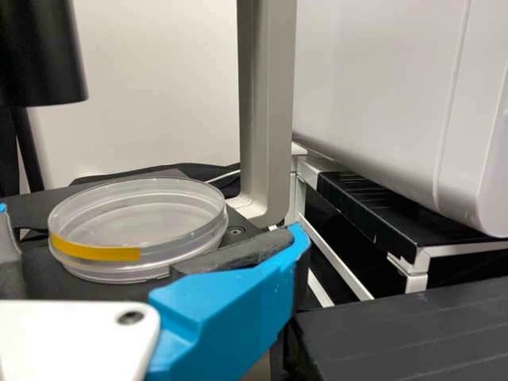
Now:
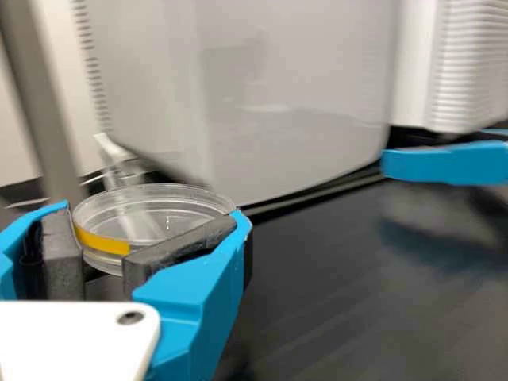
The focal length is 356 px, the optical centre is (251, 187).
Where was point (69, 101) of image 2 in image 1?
[226, 67]
